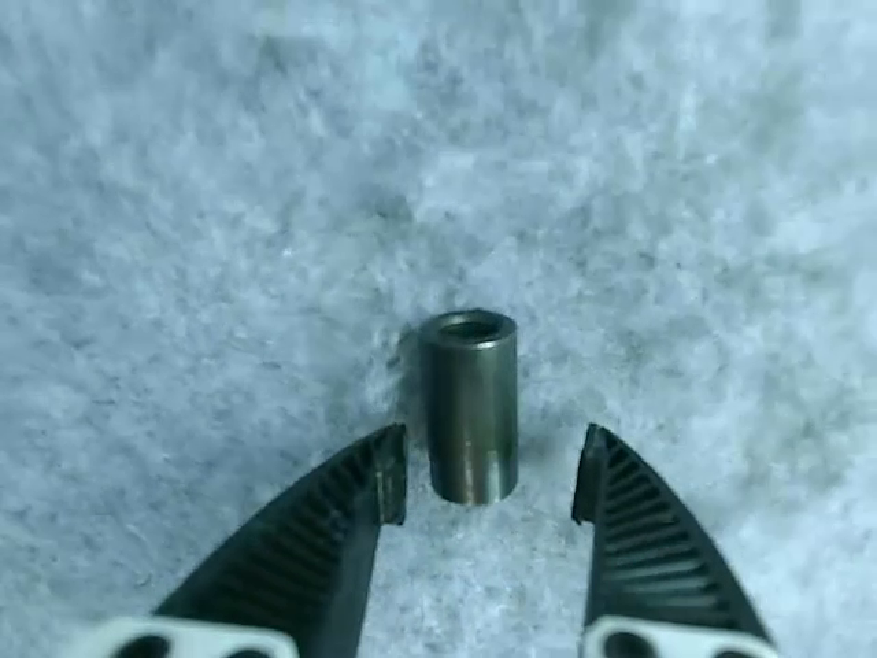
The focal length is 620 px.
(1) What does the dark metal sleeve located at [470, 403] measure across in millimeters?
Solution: 18 millimetres.
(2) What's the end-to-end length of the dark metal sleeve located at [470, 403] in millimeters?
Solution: 39 millimetres.
